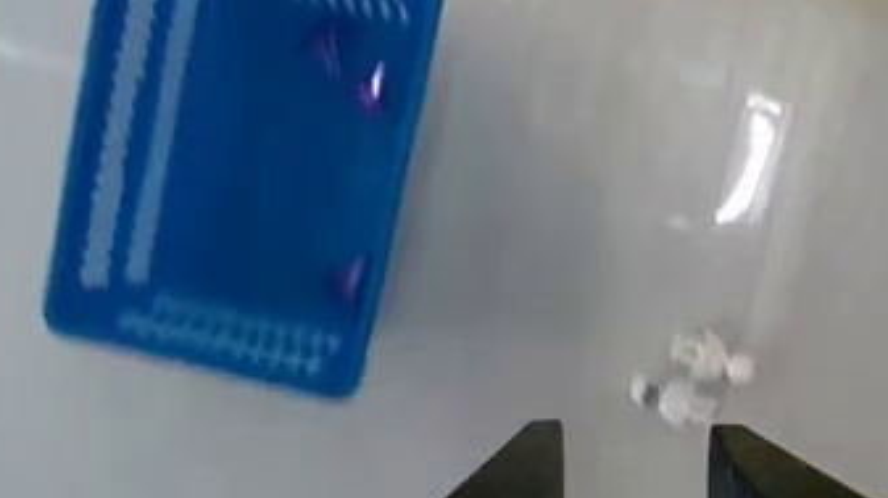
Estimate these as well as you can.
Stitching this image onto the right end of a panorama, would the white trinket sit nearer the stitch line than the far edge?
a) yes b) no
b
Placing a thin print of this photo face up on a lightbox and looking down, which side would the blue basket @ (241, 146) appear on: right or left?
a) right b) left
b
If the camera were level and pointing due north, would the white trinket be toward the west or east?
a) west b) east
b
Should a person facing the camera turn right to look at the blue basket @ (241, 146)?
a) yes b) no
a
